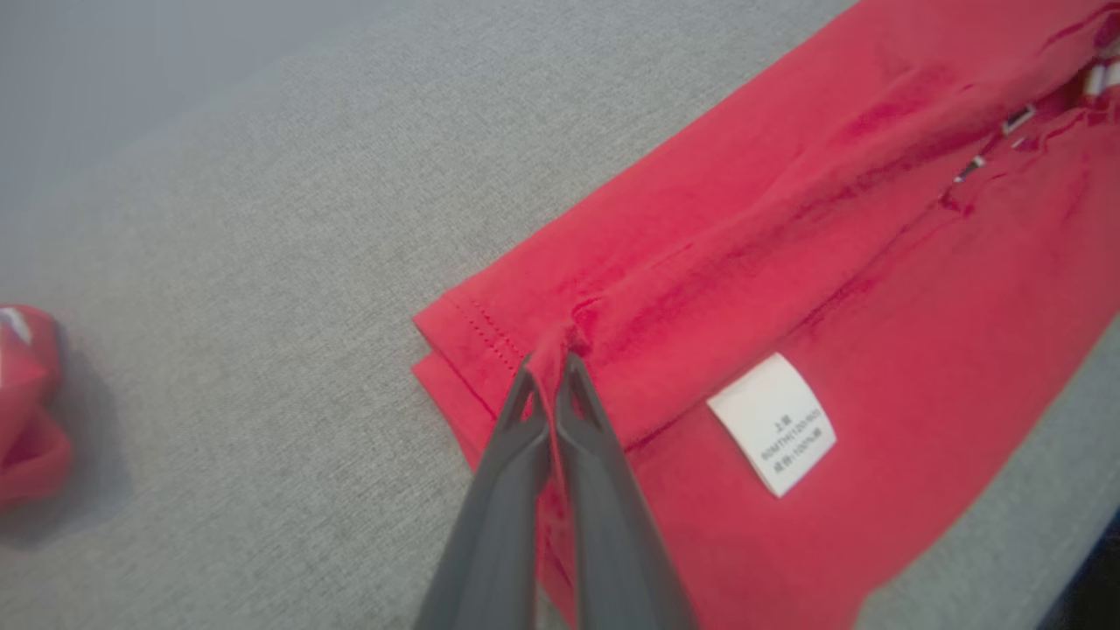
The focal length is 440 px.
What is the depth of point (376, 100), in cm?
22.5
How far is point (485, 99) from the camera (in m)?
0.207
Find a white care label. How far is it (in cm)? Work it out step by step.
Location: (774, 425)
Edge pixels: (744, 375), (810, 469)
Apparent size = sqrt((810 - 744)^2 + (469 - 375)^2) = 115 px
Actual size ≈ 3.0 cm
Depth = focal length * actual size / apparent size = 440 * 3.0 / 115 = 11.5 cm
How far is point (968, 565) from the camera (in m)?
0.108
